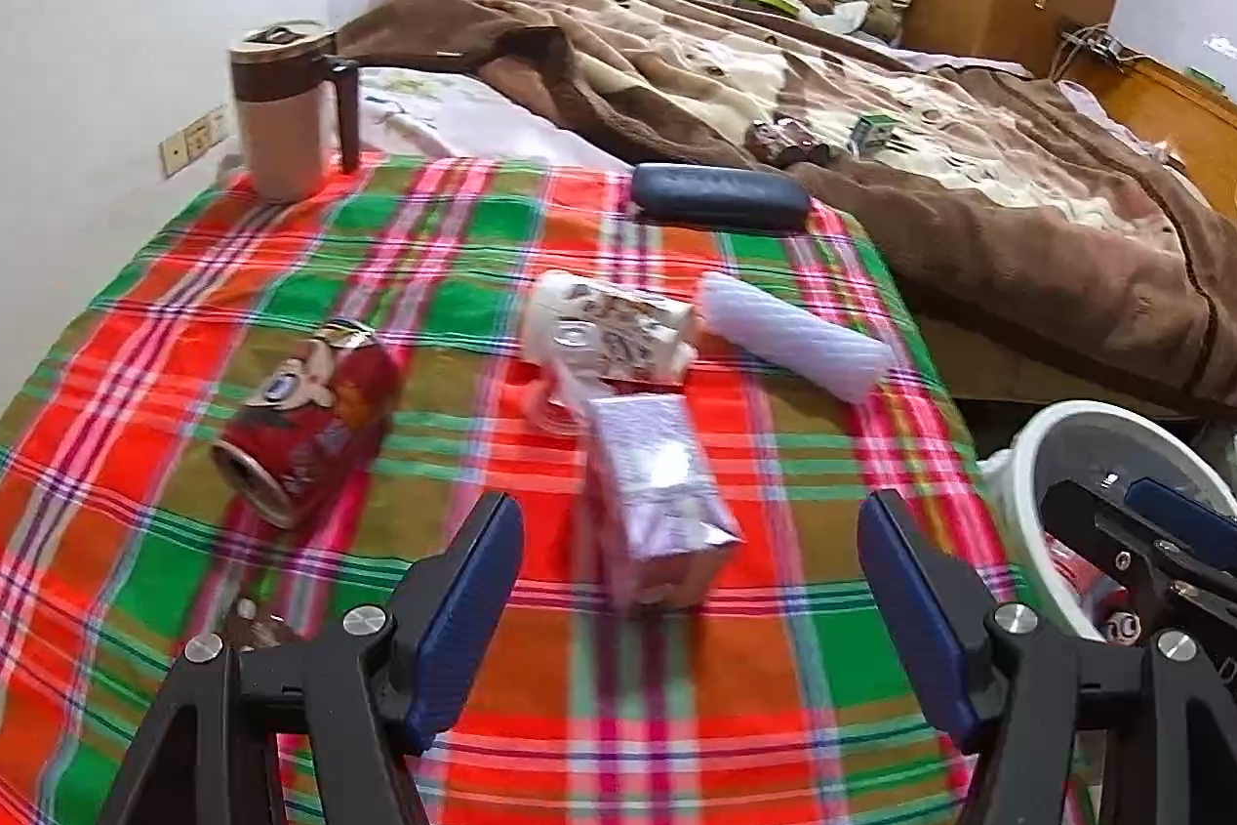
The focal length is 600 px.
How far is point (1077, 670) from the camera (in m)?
0.060
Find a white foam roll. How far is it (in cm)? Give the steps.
Position in the image: (840, 358)
Endpoints: (697, 300), (882, 379)
Size in pixels = √((882 - 697)² + (379 - 300)²) = 201 px
Physical size ≈ 10.8 cm
Distance = focal length · physical size / size in pixels = 600 · 10.8 / 201 = 32.2 cm
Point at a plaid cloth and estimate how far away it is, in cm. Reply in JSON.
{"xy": [742, 760], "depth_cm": 16.8}
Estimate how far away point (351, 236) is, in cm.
36.1
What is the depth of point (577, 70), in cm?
83.0
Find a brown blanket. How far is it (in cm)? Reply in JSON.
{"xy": [1014, 223], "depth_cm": 71.2}
